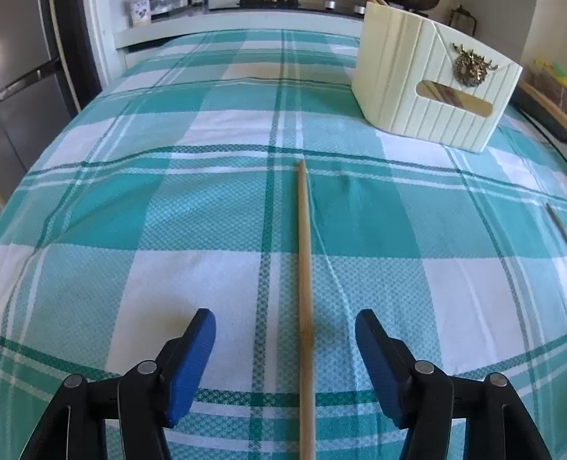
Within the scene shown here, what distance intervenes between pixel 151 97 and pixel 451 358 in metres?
0.385

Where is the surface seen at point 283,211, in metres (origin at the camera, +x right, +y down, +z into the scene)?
(0.000, -0.012, 0.171)

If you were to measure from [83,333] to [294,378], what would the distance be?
11.7 centimetres

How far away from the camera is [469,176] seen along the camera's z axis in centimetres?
21.4

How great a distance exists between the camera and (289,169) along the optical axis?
0.644 ft

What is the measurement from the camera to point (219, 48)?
425mm

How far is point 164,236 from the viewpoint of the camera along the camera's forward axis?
0.506ft

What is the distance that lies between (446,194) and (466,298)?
0.095 meters

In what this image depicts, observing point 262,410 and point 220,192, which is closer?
point 262,410

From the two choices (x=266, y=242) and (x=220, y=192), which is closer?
(x=266, y=242)

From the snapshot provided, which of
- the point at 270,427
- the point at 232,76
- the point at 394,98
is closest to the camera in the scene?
the point at 270,427

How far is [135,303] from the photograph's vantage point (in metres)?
0.127

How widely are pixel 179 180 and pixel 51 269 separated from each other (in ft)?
0.377

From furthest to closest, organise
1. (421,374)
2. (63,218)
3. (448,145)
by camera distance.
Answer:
(448,145) > (63,218) > (421,374)

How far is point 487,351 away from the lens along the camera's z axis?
11.5cm

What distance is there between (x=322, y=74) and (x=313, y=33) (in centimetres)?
30.1

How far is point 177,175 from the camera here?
0.617ft

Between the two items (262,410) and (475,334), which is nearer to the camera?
(262,410)

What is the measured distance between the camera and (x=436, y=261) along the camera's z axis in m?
0.154

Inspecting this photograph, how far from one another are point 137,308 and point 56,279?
0.072m

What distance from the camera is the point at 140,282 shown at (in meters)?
0.135

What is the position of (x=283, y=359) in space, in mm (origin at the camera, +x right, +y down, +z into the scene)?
(0, 60, 115)

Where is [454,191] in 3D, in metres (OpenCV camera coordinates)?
(0.147, -0.035, 0.198)
